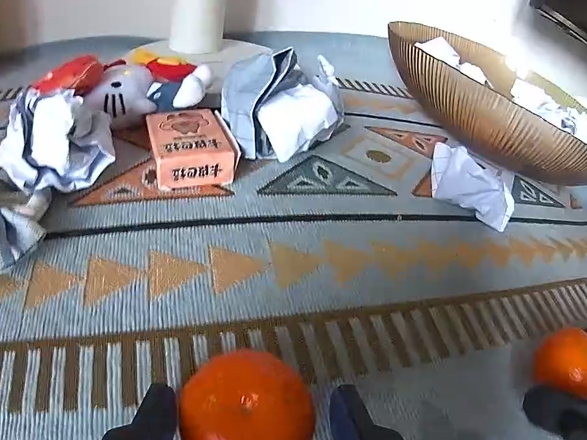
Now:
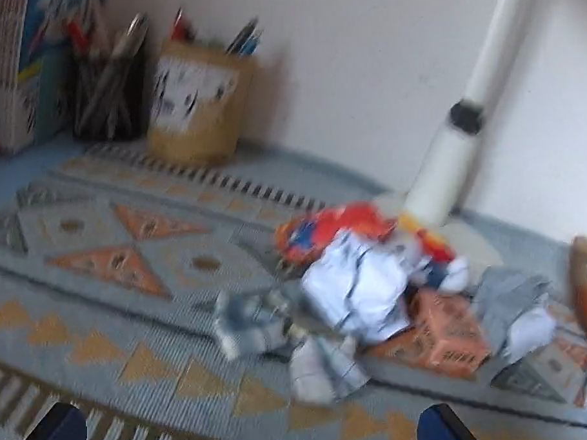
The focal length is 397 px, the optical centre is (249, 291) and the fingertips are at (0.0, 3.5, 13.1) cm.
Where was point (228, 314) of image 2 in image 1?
out of view
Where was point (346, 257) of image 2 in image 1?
[15, 115]
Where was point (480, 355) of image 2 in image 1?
[226, 163]
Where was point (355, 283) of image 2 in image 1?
[28, 138]
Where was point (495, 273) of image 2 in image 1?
[238, 68]
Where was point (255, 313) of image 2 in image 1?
out of view
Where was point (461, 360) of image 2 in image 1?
[201, 175]
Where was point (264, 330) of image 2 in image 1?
out of view
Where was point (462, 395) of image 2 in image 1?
[208, 215]
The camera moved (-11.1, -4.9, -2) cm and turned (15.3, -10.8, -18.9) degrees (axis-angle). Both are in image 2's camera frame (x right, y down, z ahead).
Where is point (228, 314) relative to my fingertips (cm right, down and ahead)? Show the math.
Same point in image 1: out of view, so can't triangulate
Estimated depth ≈ 19.4 cm
Right of the camera = (x - centre x) · depth / focal length = (228 - 249) · 19.4 / 397 = -1.0 cm
Down from the camera = (y - centre y) · depth / focal length = (314 - 291) · 19.4 / 397 = 1.1 cm
Offset = (right, down, depth) - fingertips = (-1.0, 1.1, 19.4) - (0.0, 3.5, 13.1) = (-1.0, -2.4, 6.3) cm
If I closed now, would that point be between the fingertips? no
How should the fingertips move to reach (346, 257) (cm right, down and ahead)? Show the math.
Same point in image 1: (15, 115)
Lens distortion: too large to triangulate
Estimated depth ≈ 22.0 cm
Right of the camera ≈ 5.5 cm
Down from the camera ≈ -2.0 cm
Offset = (right, down, depth) - fingertips = (5.5, -2.0, 22.0) - (0.0, 3.5, 13.1) = (5.5, -5.5, 8.9) cm
If I closed now, would that point be between the fingertips? no
